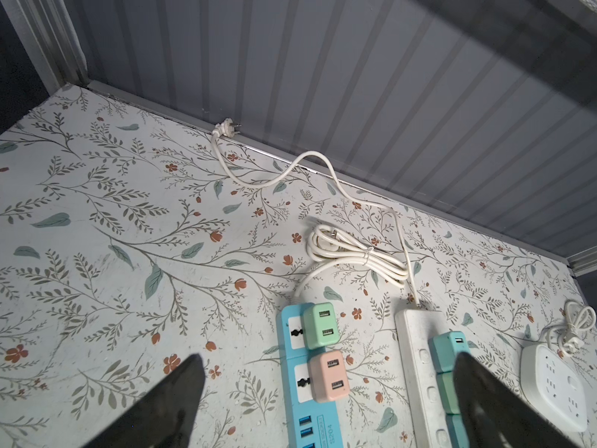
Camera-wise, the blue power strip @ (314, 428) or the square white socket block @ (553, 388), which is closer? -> the blue power strip
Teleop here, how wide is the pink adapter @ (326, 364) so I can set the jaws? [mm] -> 39 mm
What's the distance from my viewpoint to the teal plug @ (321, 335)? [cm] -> 26.7 cm
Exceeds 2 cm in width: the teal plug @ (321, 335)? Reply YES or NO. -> YES
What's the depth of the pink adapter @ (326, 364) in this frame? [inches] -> 10.1 in
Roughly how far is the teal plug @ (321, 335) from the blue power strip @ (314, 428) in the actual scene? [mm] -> 90 mm
